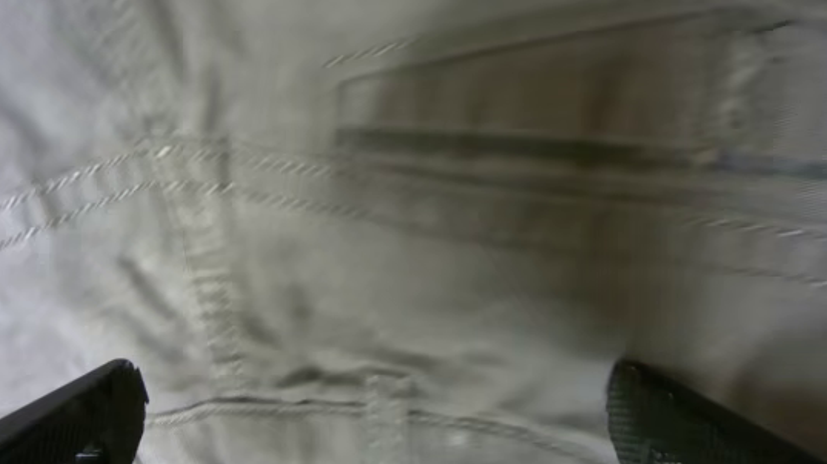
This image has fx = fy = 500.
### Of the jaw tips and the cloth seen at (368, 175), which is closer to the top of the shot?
the cloth seen at (368, 175)

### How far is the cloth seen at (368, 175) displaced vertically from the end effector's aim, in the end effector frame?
up: 0.032 m

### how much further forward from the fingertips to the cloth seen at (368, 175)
0.031 m

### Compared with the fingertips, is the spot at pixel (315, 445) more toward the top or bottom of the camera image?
bottom

